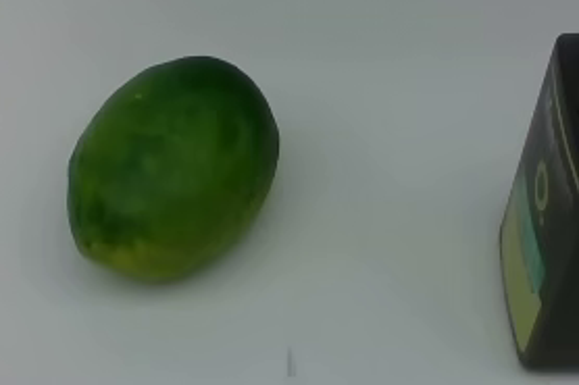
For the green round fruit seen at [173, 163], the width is 61mm.
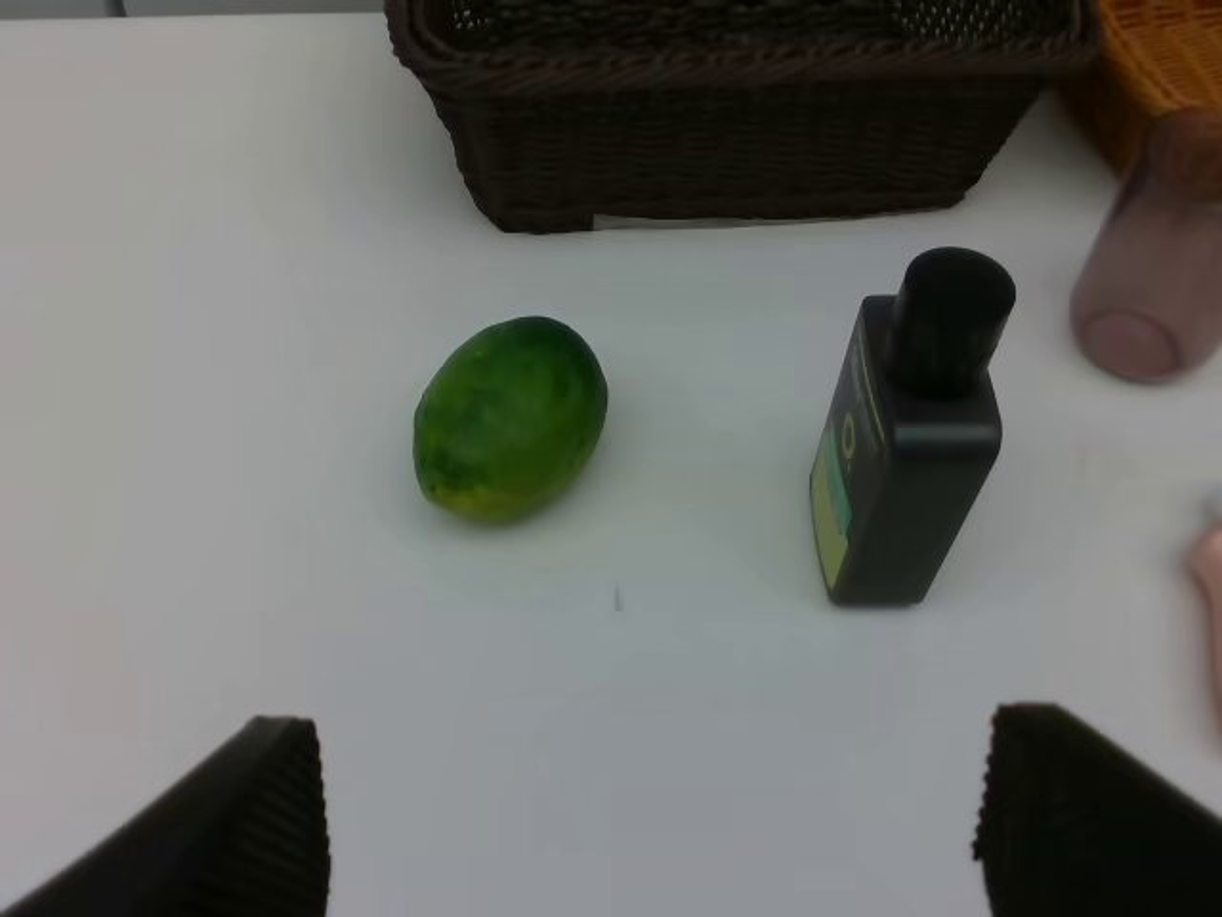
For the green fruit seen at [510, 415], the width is 62mm.
